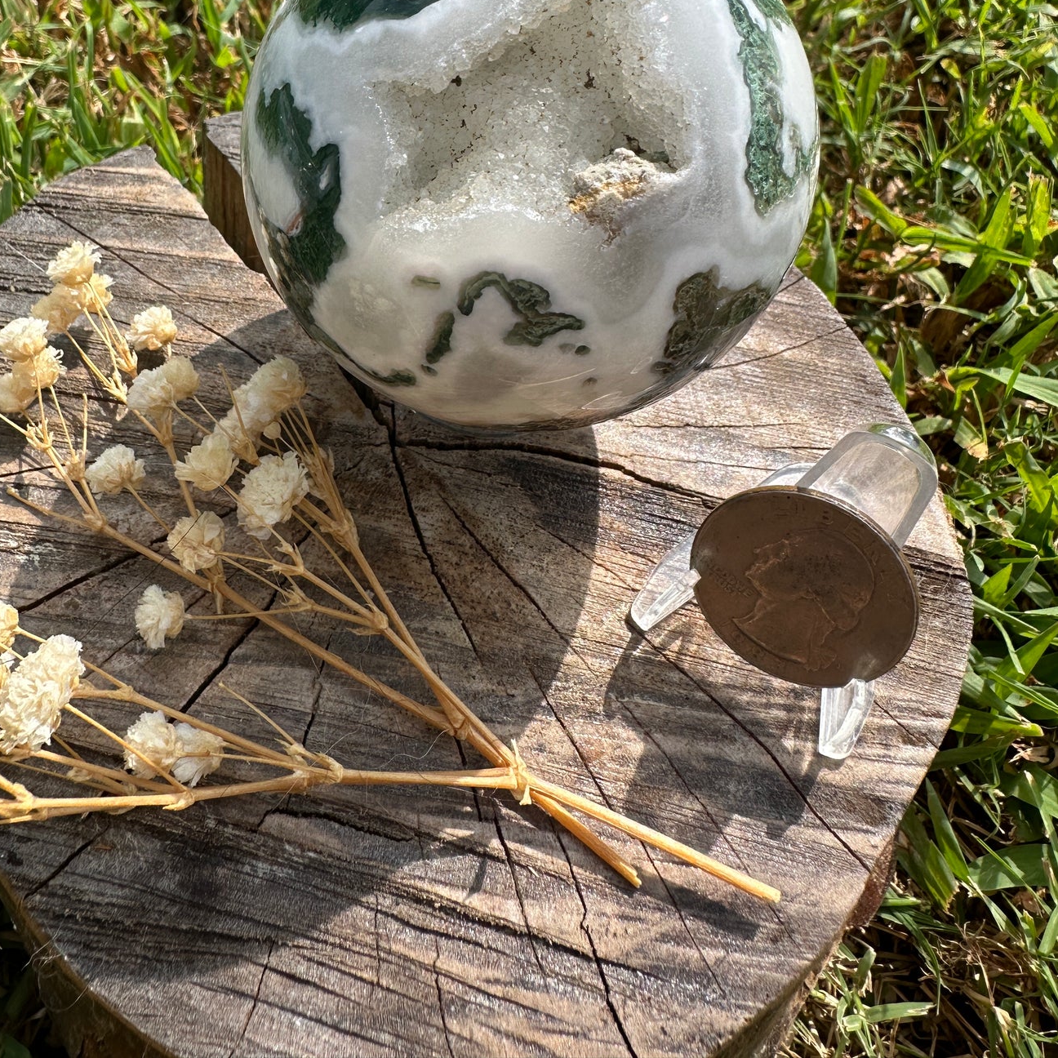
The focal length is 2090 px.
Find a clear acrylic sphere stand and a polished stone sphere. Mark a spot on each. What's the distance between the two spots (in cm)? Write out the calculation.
Clear acrylic sphere stand: pixel (852, 484), depth ≈ 25.4 cm
Polished stone sphere: pixel (531, 144), depth ≈ 22.1 cm
Offset across the image ≈ 5.6 cm
Depth offset = 25.4 - 22.1 = 3.3 cm
Straight-line distance = sqrt(offset across the image^2 + depth offset^2) = sqrt(5.6^2 + 3.3^2) = 6.5 cm
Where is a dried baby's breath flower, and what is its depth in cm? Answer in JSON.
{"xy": [39, 693], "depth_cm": 22.0}
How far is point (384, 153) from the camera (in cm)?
22.3
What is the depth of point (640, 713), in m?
0.246
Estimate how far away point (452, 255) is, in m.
0.220
